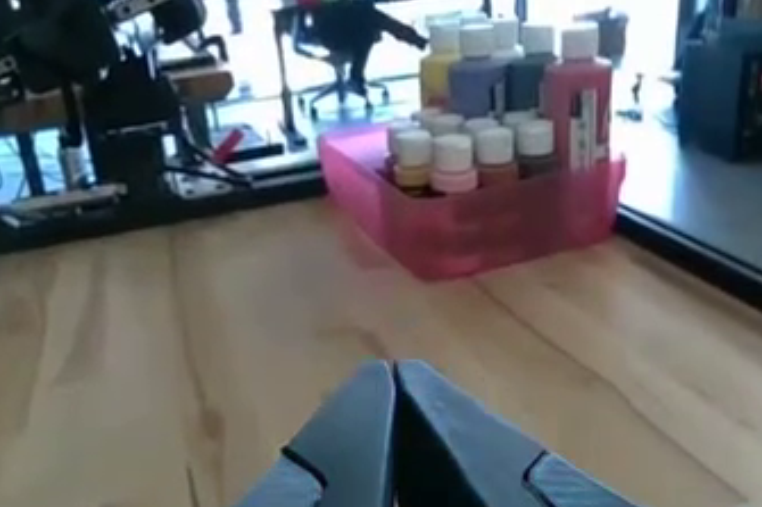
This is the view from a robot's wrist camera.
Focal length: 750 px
<question>If the image were cropped to keep only x >= width / 2, would the bottle at (578, 80) be cut out?</question>
<answer>No</answer>
<question>Measuring x from the photo's centre, increasing to the left, is the bottle at (578, 80)'s horizontal error negative or positive?</question>
<answer>Negative</answer>
